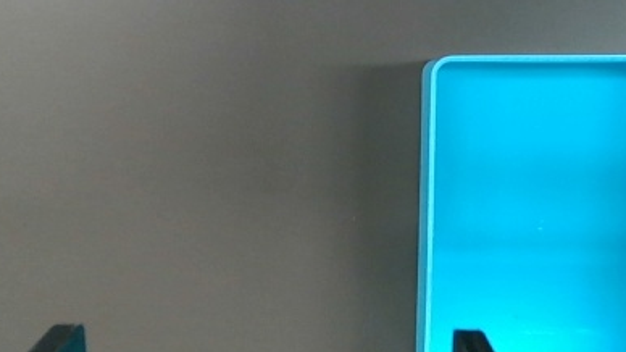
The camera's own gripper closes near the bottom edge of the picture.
Q: How far do the arm's fingertips sit from the box near (x=428, y=210), in inches?
A: 13.7 inches
